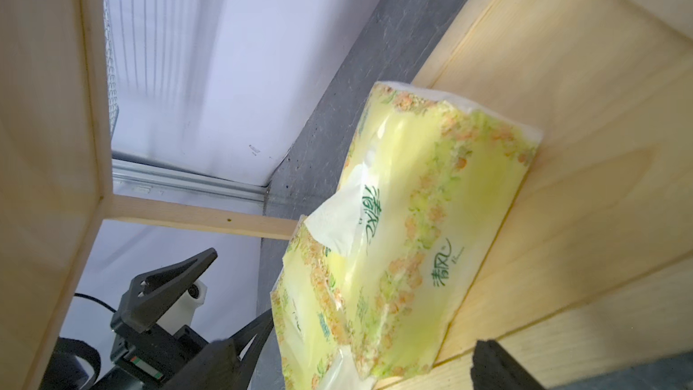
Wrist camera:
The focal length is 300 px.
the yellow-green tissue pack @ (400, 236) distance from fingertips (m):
0.058
